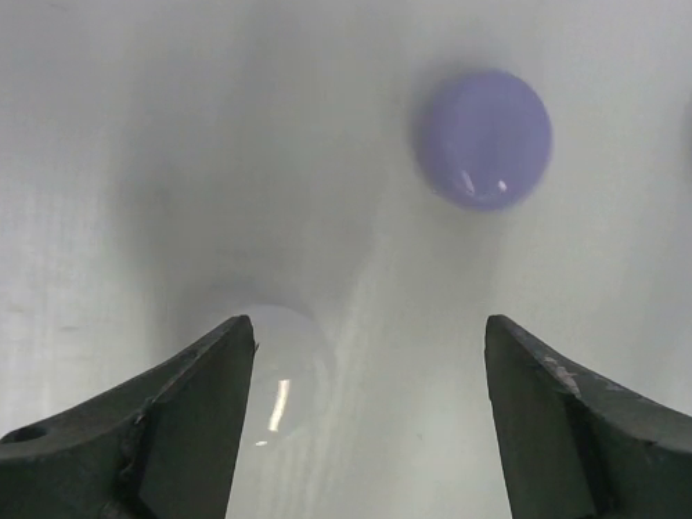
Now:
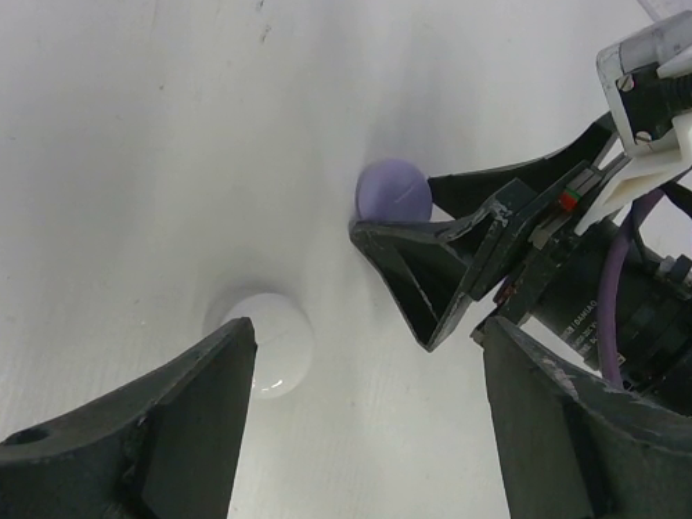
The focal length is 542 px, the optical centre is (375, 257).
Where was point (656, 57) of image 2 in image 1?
moved
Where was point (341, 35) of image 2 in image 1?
out of view
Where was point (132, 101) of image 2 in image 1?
[0, 31]
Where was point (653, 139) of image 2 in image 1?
moved
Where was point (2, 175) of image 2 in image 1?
out of view
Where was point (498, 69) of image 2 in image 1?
out of view
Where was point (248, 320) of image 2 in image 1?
on the gripper
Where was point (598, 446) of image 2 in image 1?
on the gripper
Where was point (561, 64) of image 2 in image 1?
out of view
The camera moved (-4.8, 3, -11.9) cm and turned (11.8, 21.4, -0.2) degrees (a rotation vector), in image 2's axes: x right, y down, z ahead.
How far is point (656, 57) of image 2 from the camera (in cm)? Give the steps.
Same point in image 1: it moved, so can't triangulate
Depth ≈ 17.1 cm
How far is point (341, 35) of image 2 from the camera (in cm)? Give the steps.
Same point in image 1: out of view, so can't triangulate
Depth ≈ 30.1 cm
